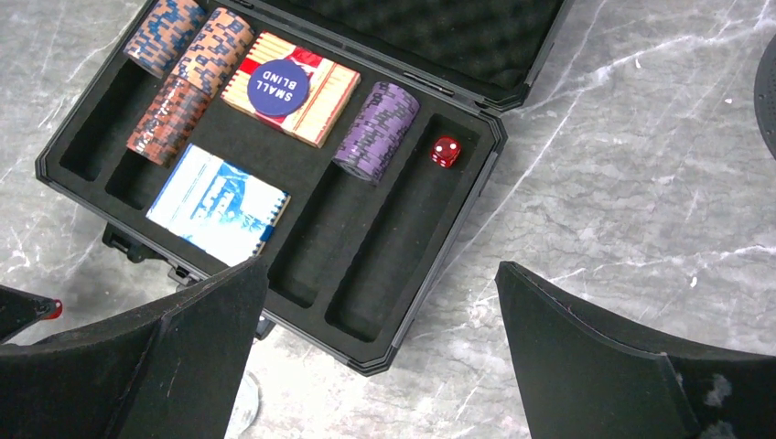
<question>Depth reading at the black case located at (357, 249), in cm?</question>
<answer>Roughly 28.4 centimeters</answer>
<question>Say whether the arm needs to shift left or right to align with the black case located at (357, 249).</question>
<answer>Left</answer>
